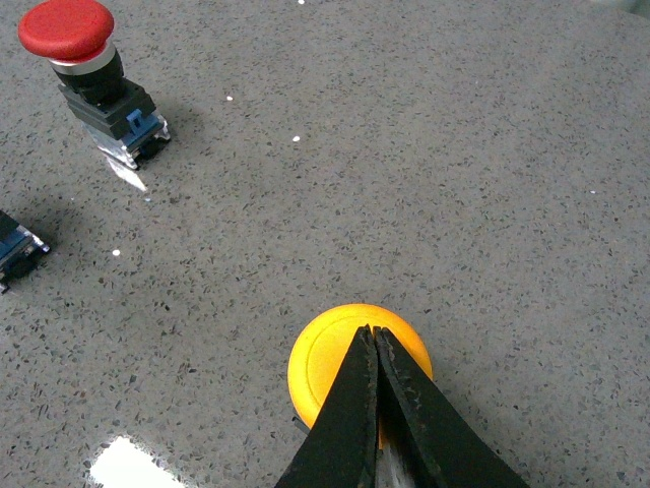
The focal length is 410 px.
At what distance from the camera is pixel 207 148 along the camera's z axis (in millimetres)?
240

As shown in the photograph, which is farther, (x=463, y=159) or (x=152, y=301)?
(x=463, y=159)

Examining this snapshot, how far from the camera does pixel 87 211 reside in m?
0.22

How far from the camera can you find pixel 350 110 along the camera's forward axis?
0.26 m

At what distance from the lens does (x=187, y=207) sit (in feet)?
0.72

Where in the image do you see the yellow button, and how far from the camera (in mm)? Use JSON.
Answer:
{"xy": [329, 357], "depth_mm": 106}

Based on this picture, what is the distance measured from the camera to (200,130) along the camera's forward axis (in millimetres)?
246

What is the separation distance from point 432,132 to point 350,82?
6.6cm

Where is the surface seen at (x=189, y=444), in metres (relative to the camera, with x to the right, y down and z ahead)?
(-0.056, 0.080, 0.164)

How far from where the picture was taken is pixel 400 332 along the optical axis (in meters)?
0.11

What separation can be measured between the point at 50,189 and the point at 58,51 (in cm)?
8.4

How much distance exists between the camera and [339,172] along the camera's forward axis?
0.23 m

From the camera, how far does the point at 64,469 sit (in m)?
0.16

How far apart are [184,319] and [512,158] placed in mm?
205

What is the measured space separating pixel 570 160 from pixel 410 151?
0.10m

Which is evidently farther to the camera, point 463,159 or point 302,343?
point 463,159

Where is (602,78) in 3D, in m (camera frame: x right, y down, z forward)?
(0.192, -0.117, 0.277)

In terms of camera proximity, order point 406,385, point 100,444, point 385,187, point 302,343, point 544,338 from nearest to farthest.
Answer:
point 406,385, point 302,343, point 100,444, point 544,338, point 385,187
